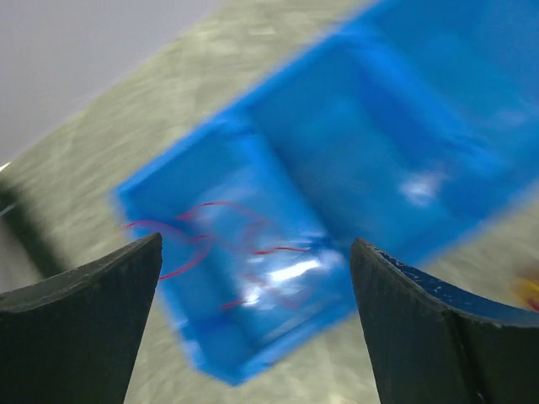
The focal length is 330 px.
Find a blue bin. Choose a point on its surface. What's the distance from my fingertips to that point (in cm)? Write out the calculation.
Where the fingertips would meet: pixel (255, 243), depth ≈ 14.9 cm
Blue bin: pixel (392, 138), depth ≈ 38.8 cm
Ahead = object depth - fingertip depth = 38.8 - 14.9 = 23.9 cm
Right of the fingertips ≈ 15.2 cm
Down from the fingertips ≈ -9.5 cm
Straight-line distance = sqrt(ahead^2 + right^2 + down^2) = sqrt(23.9^2 + 15.2^2 + (-9.5)^2) = 29.9 cm
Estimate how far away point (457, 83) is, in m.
0.395
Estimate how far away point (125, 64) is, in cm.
52.0
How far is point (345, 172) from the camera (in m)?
0.407
